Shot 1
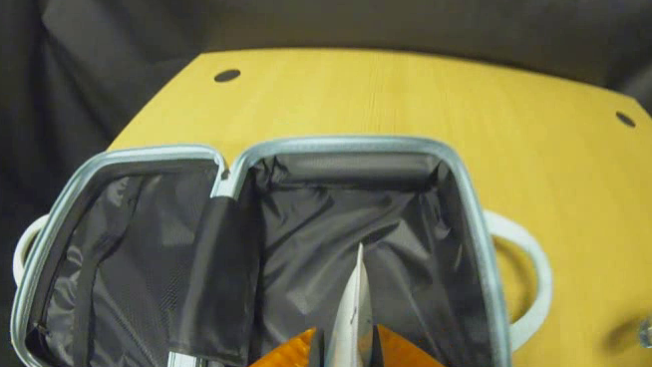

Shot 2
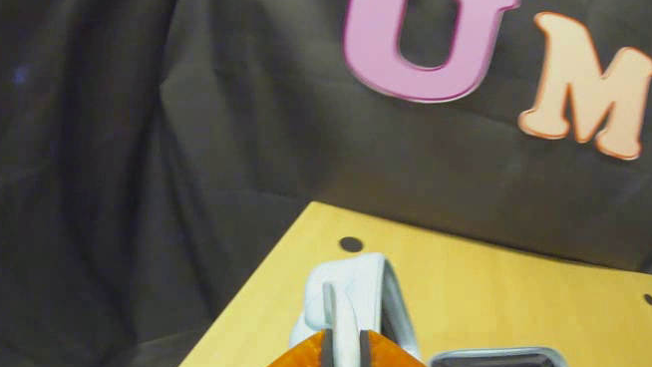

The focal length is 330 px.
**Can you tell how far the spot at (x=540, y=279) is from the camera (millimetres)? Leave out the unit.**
549

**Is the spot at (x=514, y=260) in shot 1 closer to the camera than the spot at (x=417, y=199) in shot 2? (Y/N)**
Y

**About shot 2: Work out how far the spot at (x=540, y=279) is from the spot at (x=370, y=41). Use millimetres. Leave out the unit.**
664

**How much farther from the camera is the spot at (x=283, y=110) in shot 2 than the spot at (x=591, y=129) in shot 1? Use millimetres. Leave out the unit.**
255

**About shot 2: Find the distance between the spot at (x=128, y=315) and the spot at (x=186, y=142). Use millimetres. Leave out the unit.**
538

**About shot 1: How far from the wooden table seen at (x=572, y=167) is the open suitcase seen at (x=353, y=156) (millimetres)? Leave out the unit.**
339

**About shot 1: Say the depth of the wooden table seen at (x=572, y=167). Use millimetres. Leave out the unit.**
367

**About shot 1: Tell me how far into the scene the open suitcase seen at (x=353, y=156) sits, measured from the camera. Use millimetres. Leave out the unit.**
308

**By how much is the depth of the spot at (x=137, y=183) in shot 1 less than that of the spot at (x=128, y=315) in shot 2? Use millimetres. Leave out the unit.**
318

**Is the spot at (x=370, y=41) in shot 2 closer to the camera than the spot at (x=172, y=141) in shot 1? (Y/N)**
N

